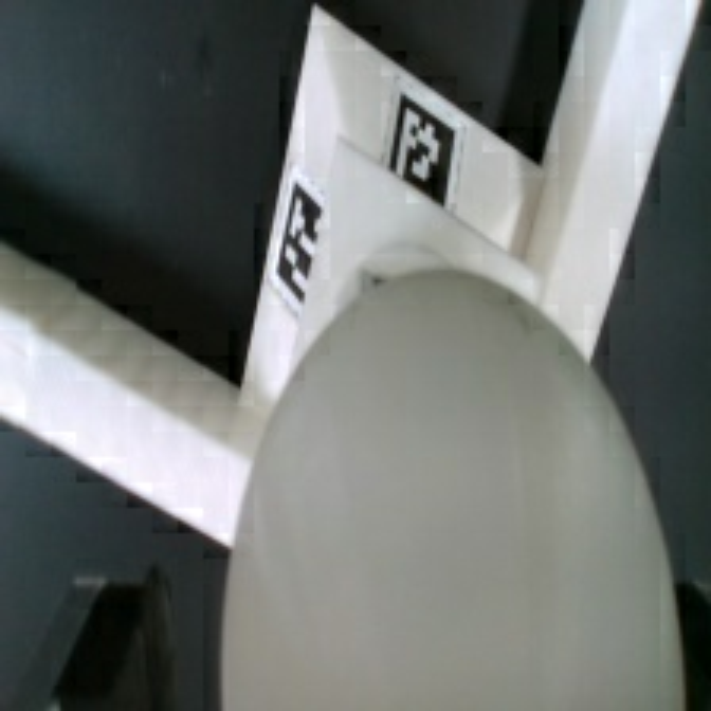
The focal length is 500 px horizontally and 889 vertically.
the surface at (499, 611) observed depth: 7.1 centimetres
camera depth of the surface at (639, 534): 7.3 centimetres
the surface at (598, 236) observed depth: 16.1 centimetres
which nearer the surface at (642, 404) vs the surface at (287, 509): The surface at (287, 509)
